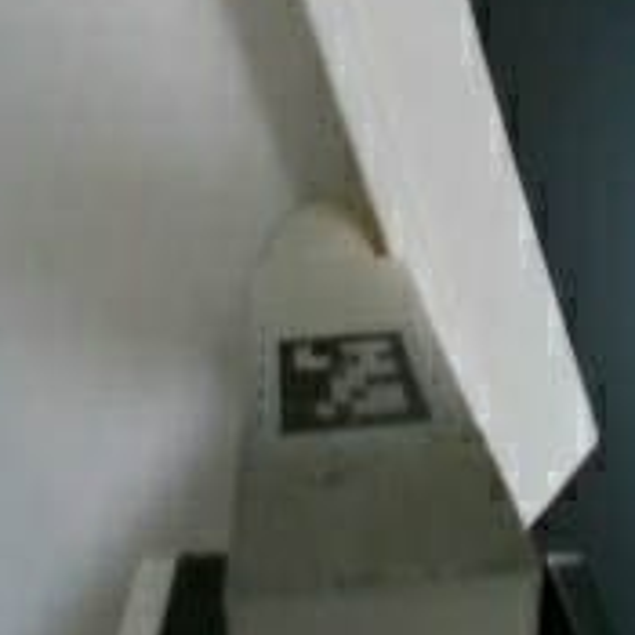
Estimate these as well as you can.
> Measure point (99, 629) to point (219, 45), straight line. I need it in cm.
distance from point (99, 629) to point (219, 45) is roughly 9.3 centimetres
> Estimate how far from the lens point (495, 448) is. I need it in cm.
Point (495, 448) sits 12.8 centimetres from the camera.
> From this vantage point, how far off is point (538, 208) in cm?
The range from the camera to point (538, 208) is 15.1 centimetres.
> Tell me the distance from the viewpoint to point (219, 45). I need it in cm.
From where the picture was taken, point (219, 45) is about 13.5 centimetres away.
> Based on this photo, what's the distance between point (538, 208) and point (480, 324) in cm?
Measured in 3D, the distance from point (538, 208) to point (480, 324) is 4.0 centimetres.
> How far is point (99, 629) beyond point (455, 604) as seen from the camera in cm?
Seen from the camera, point (99, 629) lies further off than point (455, 604) by about 9.7 centimetres.
